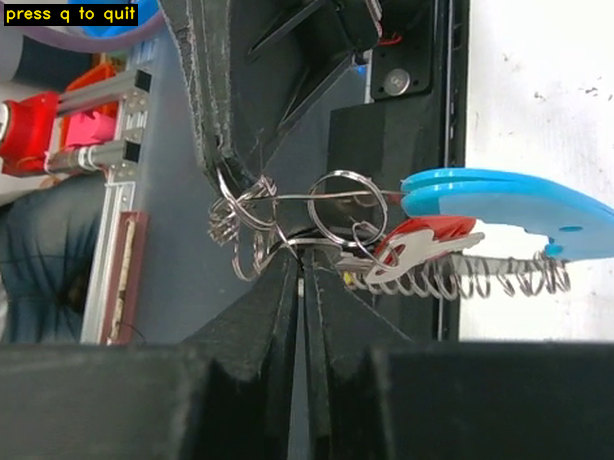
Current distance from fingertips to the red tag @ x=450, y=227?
~45 mm
